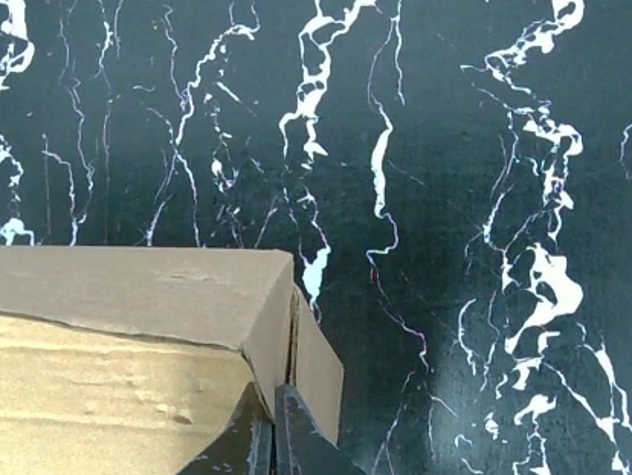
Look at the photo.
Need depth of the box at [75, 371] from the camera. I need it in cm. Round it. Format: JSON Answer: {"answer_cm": 15}
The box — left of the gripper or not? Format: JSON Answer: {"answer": true}
